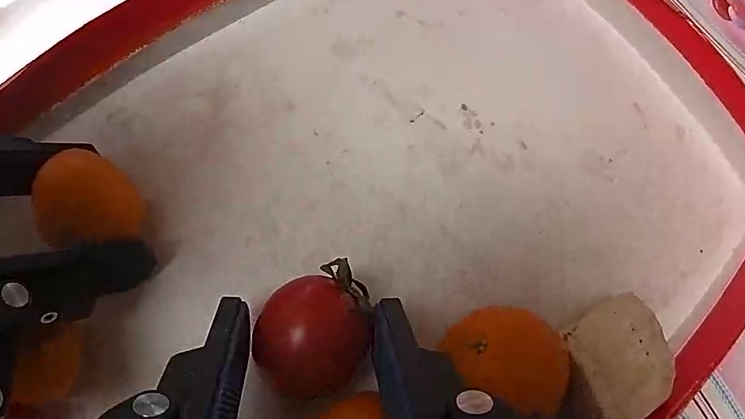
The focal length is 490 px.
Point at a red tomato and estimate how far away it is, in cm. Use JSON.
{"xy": [312, 333], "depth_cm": 11.0}
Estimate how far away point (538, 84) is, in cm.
16.1
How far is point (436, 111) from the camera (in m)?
0.16
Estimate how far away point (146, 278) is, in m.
0.14
